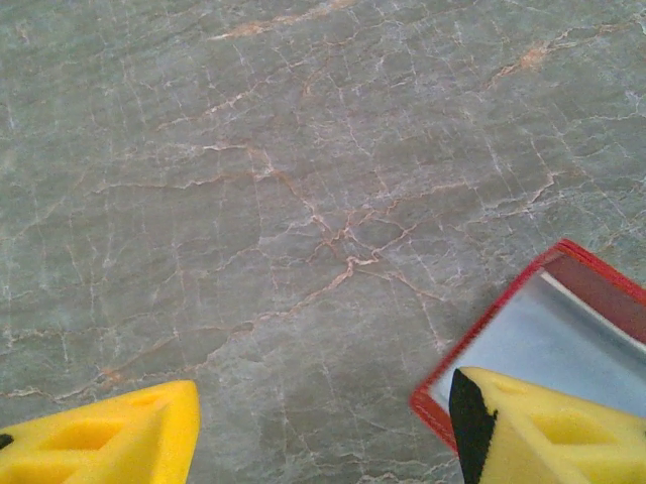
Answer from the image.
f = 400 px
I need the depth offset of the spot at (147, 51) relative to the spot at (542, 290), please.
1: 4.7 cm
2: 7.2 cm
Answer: 2
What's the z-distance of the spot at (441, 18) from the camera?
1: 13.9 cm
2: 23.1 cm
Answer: 2
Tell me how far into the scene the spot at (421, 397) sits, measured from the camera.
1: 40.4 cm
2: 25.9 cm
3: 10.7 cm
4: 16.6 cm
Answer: 4
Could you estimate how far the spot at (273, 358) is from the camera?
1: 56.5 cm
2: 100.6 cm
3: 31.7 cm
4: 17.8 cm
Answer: 4
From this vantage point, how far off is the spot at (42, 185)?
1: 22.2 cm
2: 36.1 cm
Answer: 1
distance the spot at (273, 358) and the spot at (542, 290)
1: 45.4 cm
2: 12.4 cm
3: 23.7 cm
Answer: 2
